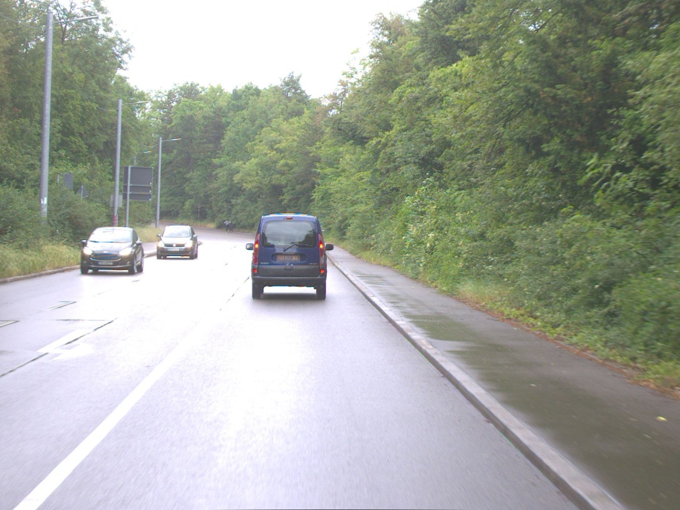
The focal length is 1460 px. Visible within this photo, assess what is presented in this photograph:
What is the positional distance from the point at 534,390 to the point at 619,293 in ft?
19.3

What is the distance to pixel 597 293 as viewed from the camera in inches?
754

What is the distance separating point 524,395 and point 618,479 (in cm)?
438

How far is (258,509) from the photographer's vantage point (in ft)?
26.7

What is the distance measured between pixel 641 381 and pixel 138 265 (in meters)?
32.9

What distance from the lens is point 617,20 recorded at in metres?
20.2

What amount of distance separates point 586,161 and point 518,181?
10.8m

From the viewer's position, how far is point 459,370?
15.1 metres

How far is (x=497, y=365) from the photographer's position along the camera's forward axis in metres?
15.7

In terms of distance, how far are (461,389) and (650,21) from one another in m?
7.16

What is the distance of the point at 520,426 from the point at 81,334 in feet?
34.0

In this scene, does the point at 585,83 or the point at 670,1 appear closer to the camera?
the point at 670,1

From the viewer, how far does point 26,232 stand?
4352 cm

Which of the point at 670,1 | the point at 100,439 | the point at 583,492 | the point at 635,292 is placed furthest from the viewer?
the point at 670,1

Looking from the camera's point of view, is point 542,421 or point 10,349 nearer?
point 542,421

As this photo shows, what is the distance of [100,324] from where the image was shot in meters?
22.3

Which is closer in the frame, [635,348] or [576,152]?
[635,348]

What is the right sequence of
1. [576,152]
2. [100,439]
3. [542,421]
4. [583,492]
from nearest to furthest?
[583,492], [100,439], [542,421], [576,152]

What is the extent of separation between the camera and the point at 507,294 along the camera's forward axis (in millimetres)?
28542

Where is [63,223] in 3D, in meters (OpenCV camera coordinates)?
(-8.98, -1.02, 47.16)

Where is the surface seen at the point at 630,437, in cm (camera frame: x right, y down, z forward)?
(205, 129, 1031)

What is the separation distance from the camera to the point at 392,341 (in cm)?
1997

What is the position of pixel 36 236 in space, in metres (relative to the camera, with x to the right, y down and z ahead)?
(-9.09, -0.54, 43.59)
